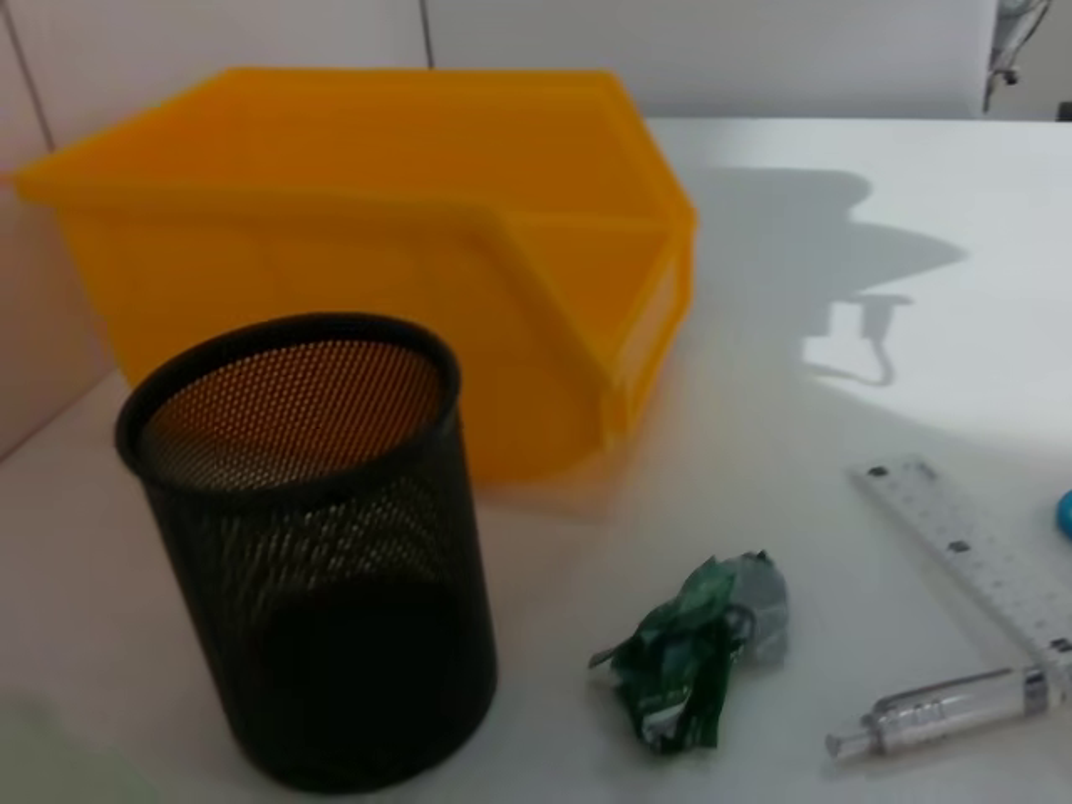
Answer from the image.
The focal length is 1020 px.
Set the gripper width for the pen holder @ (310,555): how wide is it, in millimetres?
Approx. 73 mm.
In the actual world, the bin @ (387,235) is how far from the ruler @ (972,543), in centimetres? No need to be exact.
Approx. 21 cm.
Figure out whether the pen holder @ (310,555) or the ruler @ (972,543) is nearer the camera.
The pen holder.
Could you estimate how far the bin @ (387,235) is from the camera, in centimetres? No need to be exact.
Approx. 32 cm.
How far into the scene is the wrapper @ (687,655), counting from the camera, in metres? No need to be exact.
Approx. 0.28 m.
